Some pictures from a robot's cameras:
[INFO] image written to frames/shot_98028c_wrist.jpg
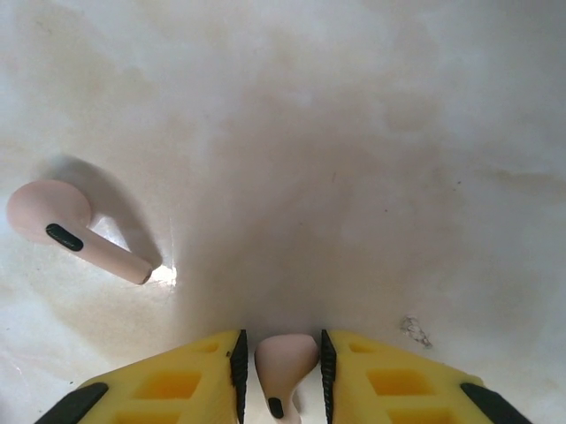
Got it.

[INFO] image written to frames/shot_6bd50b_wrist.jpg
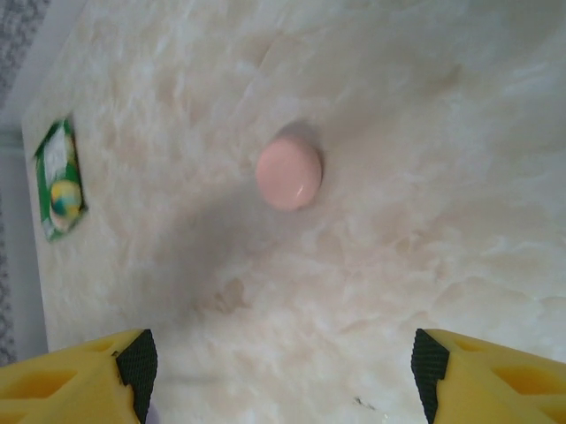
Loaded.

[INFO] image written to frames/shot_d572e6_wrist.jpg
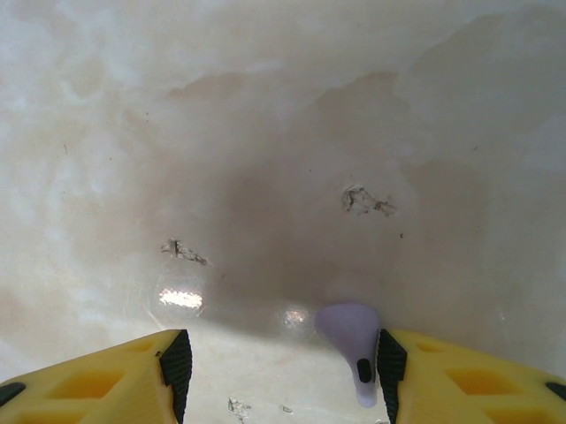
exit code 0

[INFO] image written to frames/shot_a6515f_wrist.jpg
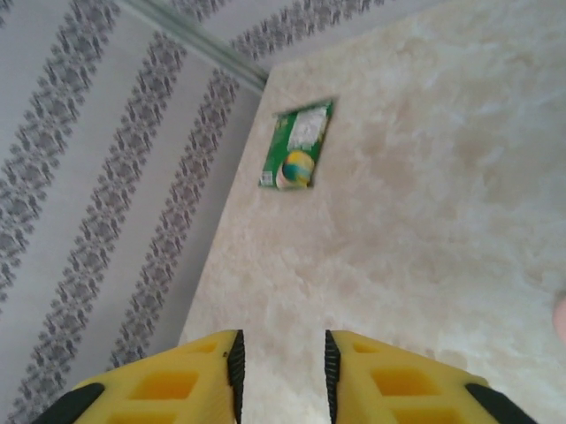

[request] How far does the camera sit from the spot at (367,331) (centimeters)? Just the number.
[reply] 38.9
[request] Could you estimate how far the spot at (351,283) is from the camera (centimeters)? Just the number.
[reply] 42.7
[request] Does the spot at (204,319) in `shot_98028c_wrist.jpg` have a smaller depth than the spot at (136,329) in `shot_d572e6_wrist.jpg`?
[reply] yes
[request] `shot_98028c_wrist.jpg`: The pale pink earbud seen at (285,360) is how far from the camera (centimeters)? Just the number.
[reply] 8.8
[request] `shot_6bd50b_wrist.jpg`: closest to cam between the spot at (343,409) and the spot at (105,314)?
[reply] spot at (343,409)
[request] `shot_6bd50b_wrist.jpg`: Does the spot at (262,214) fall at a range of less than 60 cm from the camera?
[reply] yes
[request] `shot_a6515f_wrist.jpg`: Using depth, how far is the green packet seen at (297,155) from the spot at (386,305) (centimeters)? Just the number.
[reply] 27.0
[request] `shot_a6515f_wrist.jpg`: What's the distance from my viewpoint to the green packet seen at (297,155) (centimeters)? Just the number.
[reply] 54.8
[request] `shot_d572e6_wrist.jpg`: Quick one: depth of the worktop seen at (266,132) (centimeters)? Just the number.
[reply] 9.0
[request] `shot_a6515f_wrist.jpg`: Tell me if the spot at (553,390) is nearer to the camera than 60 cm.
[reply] yes
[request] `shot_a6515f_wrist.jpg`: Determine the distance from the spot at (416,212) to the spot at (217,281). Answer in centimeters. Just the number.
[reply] 41.0
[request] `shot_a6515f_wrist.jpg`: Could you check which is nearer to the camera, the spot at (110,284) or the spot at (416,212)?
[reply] spot at (416,212)
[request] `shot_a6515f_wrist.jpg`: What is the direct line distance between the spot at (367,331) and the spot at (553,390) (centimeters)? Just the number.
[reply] 17.0
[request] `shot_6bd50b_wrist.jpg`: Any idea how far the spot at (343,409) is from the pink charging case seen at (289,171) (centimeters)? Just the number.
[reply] 15.6
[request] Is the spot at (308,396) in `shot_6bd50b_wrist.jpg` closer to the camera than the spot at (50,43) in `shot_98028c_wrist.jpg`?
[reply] no
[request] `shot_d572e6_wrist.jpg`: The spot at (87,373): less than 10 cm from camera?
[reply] yes
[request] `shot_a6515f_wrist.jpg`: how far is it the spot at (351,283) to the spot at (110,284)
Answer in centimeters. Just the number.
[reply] 48.9
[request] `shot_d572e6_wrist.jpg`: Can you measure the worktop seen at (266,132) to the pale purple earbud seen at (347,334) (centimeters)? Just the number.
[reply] 6.0
